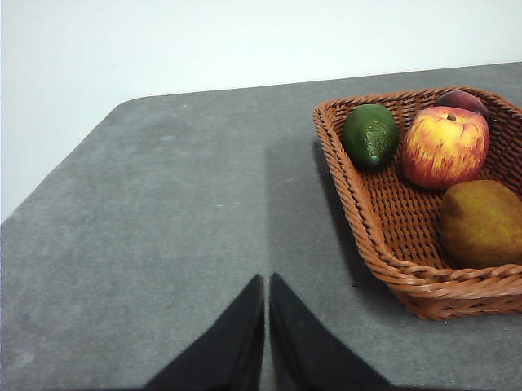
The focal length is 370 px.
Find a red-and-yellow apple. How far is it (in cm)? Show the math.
Location: (446, 142)
Opposite edges: (437, 189), (453, 107)
Span in pixels = √((453 - 437)² + (189 - 107)²) = 84 px
Actual span ≈ 7.5 cm
Distance = focal length · actual span / span in pixels = 370 · 7.5 / 84 = 33.0 cm
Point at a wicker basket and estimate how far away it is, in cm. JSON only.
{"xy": [392, 215], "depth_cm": 31.9}
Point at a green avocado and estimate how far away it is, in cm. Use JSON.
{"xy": [370, 134], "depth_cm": 35.6}
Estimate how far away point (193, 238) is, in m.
0.334
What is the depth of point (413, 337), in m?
0.232
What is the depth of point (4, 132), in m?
0.737
